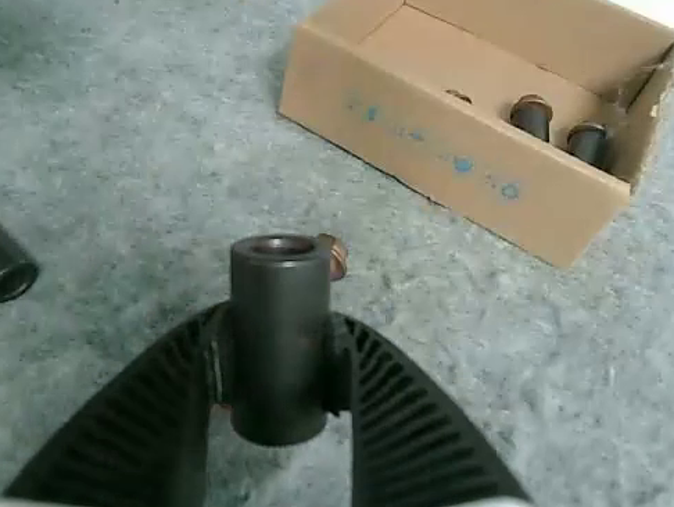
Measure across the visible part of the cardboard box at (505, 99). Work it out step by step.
True span ≈ 15.2 cm
Edges: (313, 15), (645, 160)
Span in the image = √((645 − 313)² + (160 − 15)²) = 362 px
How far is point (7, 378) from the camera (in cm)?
19.5
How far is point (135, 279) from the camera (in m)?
0.227
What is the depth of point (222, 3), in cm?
35.9
